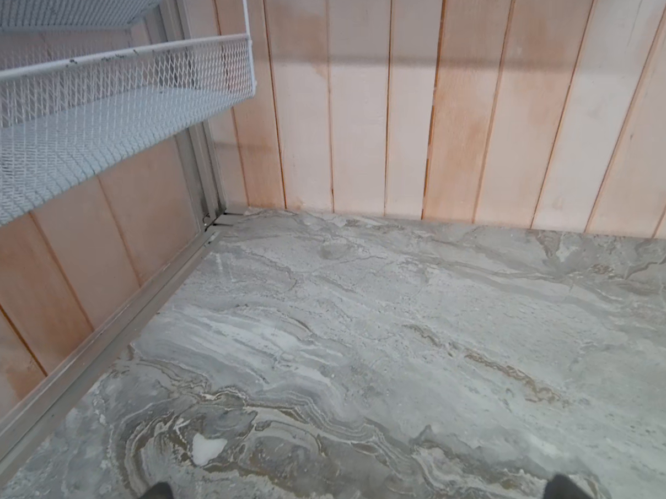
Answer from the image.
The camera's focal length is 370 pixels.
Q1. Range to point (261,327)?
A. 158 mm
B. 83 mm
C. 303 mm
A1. C

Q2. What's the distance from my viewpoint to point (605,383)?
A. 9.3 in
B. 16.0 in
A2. A

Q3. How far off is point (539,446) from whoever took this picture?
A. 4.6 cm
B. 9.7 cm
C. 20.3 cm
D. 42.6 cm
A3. C

